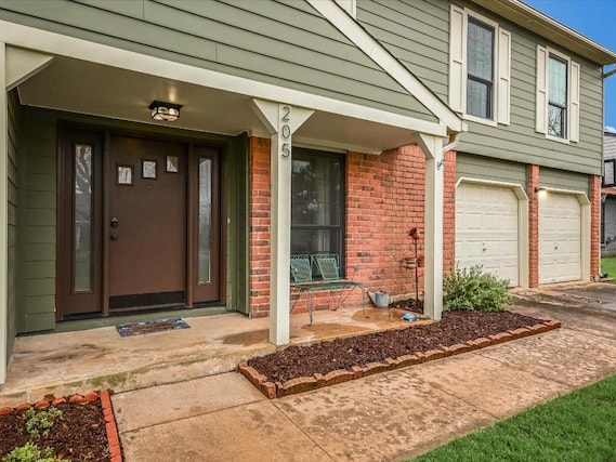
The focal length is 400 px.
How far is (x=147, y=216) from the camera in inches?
166

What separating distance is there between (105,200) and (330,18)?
284 centimetres

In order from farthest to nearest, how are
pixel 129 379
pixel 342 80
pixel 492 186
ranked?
1. pixel 492 186
2. pixel 342 80
3. pixel 129 379

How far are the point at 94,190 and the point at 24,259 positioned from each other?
898 mm

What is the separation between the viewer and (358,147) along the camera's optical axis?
17.6ft

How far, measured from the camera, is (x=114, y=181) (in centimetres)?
402

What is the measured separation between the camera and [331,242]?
5357mm

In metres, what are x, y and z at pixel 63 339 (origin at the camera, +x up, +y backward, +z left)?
(-0.97, -3.45, 2.19)

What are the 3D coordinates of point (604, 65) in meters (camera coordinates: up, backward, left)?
(3.63, -8.96, -6.49)

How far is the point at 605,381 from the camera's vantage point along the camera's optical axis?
3213mm

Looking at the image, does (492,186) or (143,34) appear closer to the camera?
(143,34)

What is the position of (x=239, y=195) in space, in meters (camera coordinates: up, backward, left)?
(0.42, -4.64, 0.81)

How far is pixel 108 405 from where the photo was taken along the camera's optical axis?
251 cm

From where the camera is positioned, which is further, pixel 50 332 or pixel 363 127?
pixel 363 127

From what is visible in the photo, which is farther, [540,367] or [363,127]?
[363,127]

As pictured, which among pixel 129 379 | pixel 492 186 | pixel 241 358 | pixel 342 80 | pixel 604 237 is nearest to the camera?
pixel 129 379

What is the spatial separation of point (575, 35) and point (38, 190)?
30.4 feet

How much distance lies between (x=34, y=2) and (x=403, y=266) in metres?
5.01

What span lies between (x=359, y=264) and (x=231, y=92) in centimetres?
304

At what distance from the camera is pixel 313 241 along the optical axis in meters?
5.22

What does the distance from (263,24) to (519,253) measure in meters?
6.55

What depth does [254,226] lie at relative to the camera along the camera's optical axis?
4.48 meters

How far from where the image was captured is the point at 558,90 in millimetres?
8203
